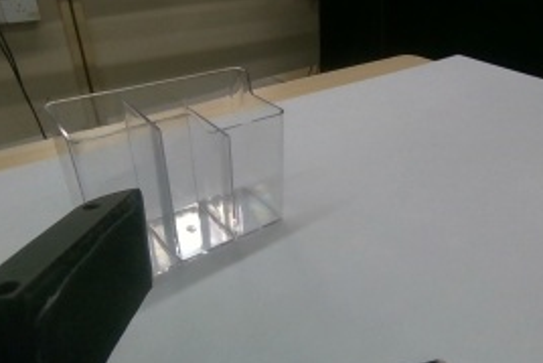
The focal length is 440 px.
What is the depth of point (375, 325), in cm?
24.5
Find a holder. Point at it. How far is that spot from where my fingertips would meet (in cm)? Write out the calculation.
Where the fingertips would meet: at (346, 205), depth ≈ 11.4 cm
Holder: at (177, 138), depth ≈ 24.0 cm
Ahead = object depth − fingertip depth = 24.0 − 11.4 = 12.6 cm
Right of the fingertips ≈ -8.1 cm
Down from the fingertips ≈ -2.8 cm
Total distance = √(ahead² + right² + down²) = √(12.6² + (-8.1)² + (-2.8)²) = 15.2 cm
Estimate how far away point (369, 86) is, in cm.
58.5
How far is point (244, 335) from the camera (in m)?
0.237
